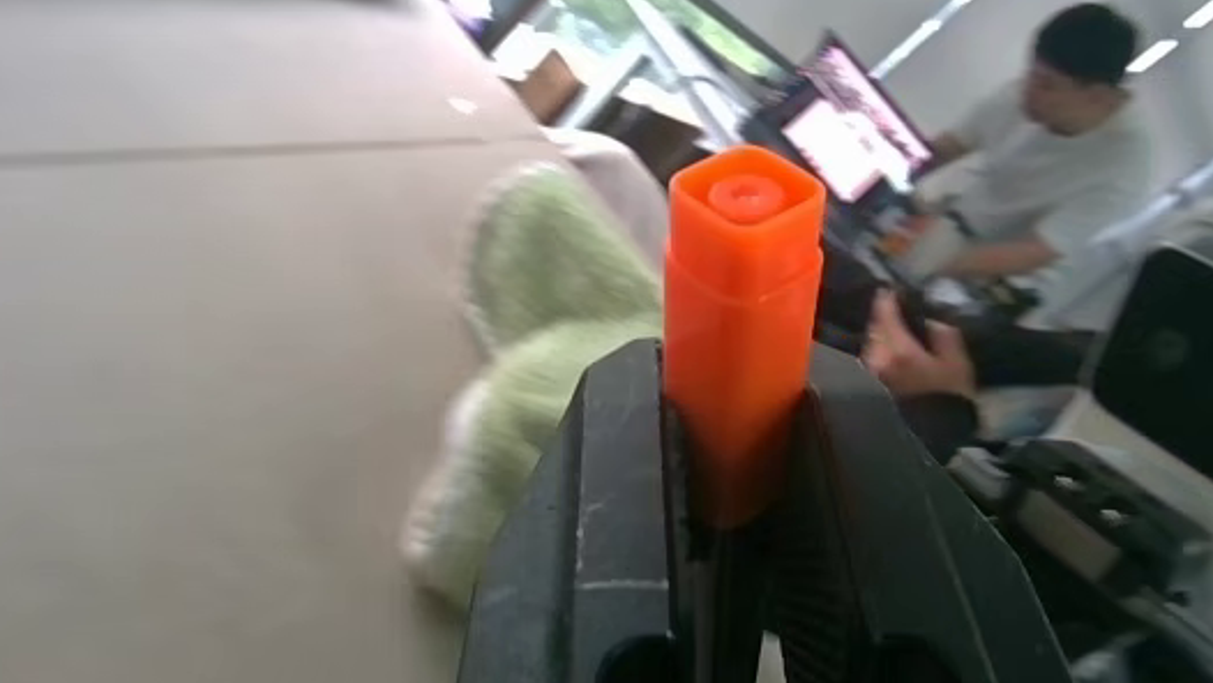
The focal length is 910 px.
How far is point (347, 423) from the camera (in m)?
0.297
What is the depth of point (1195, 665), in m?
0.154
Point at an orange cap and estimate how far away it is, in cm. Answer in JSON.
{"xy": [746, 257], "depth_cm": 7.0}
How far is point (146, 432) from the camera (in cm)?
23.9
